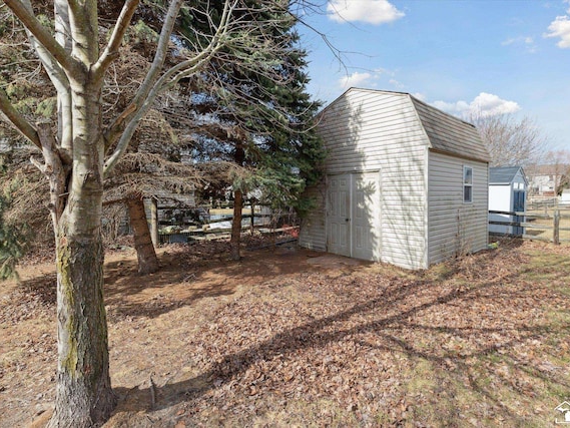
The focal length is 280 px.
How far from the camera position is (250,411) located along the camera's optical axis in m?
2.59

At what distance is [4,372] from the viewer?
333 cm

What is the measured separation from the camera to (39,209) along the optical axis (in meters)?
5.27

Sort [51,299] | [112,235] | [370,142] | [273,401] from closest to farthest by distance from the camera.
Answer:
[273,401], [51,299], [370,142], [112,235]

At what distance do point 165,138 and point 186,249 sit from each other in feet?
15.9

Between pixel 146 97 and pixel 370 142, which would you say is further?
pixel 370 142

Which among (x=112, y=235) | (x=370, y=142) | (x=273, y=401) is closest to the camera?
(x=273, y=401)

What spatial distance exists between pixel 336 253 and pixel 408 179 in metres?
3.18

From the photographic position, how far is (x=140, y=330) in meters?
4.26

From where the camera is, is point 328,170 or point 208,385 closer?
point 208,385

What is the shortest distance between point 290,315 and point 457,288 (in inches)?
139

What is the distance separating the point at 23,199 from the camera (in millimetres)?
4816

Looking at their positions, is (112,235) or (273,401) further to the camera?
(112,235)

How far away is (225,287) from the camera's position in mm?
5948

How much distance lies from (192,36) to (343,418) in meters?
6.94

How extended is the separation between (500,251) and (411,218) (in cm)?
407

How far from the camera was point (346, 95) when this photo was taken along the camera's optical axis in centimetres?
838

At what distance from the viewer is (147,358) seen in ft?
11.5

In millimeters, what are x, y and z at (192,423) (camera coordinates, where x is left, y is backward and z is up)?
(816, -2489, -1863)

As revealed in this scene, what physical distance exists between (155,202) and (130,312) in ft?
15.8

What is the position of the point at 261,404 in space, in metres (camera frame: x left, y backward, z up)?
(0.22, -2.67, -1.83)

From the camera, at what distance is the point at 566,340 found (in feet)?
11.3

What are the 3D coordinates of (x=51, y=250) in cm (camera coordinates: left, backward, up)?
(684, -832, -106)
